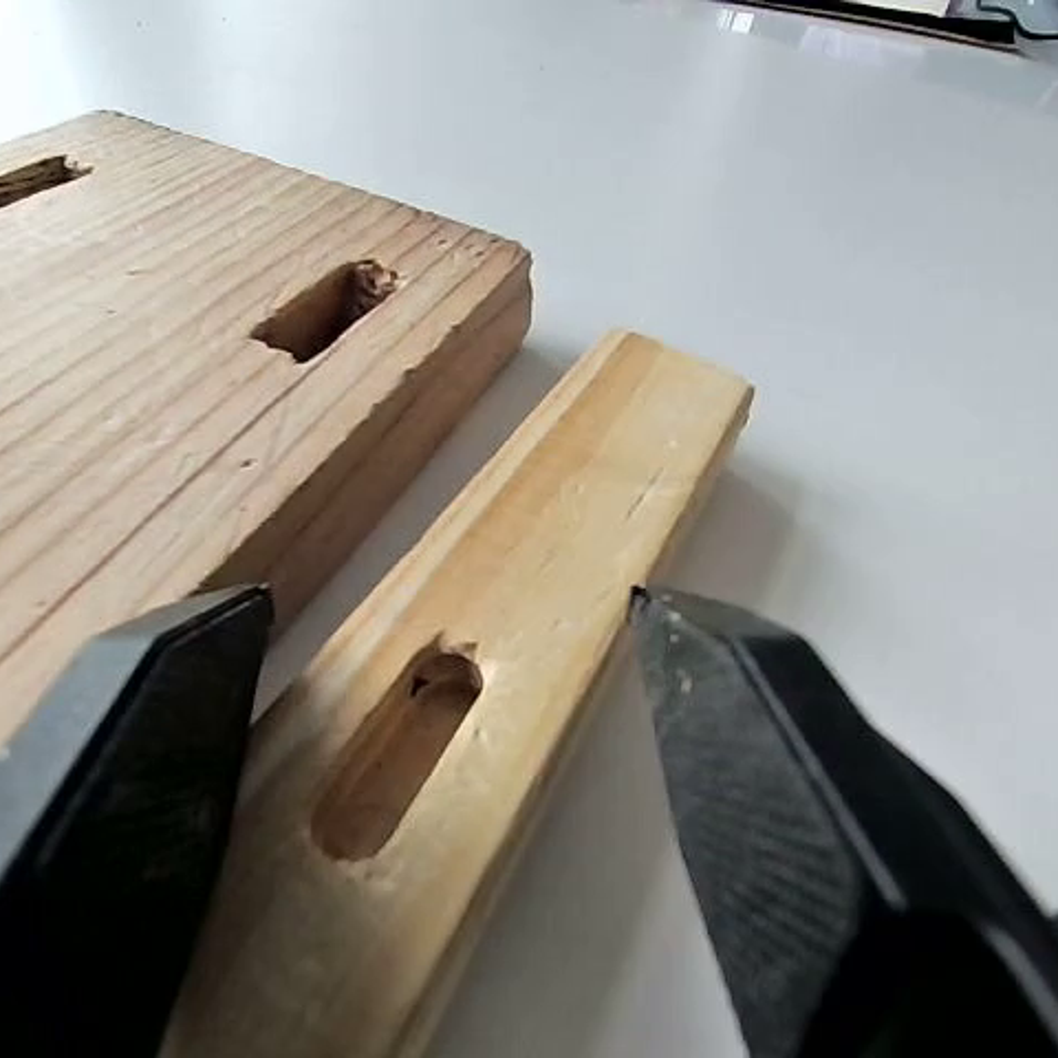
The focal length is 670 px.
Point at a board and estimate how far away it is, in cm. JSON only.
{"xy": [402, 765], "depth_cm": 9.0}
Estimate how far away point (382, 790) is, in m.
0.087
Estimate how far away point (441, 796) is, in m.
0.082
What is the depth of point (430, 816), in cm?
8.0
